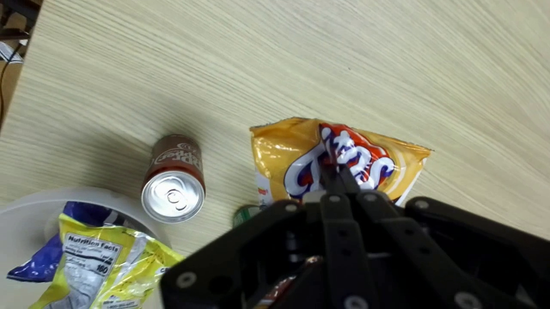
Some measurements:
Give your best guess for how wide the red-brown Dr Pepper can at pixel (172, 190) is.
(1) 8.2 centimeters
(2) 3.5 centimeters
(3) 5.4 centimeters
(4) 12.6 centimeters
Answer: 3
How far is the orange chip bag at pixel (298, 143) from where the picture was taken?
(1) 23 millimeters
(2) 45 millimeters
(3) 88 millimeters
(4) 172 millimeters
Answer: 4
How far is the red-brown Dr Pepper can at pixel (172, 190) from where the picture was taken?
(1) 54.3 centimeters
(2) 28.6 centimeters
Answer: 2
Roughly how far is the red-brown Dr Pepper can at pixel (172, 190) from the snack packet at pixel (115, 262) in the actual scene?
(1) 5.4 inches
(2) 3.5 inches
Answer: 2
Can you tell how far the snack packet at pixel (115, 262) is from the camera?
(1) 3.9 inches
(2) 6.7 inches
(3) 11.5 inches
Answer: 3
